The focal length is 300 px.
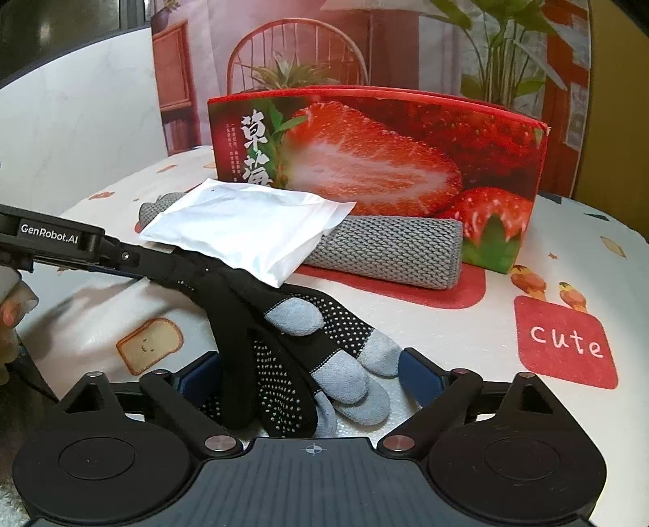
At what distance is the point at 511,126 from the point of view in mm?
156

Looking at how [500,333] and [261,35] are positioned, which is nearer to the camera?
[500,333]

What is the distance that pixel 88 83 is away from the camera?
0.761m

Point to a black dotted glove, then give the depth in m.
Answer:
[325, 345], 0.144 m

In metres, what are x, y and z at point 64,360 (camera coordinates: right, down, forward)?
(-0.179, 0.057, 0.161)

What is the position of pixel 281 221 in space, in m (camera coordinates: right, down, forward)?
(-0.022, -0.047, 0.231)

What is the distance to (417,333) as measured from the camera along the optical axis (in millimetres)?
183

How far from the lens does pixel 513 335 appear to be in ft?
0.564

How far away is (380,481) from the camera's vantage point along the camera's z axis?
0.046m

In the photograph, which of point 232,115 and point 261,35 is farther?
point 261,35

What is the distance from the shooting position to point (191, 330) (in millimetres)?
188

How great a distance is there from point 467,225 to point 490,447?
208 mm

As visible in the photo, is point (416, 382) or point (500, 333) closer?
point (416, 382)

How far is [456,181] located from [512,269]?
10.2 cm

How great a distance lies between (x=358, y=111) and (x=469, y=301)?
0.168 meters

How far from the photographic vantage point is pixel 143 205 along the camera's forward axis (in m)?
0.283

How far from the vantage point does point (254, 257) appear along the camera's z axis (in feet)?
0.655

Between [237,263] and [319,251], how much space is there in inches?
2.51
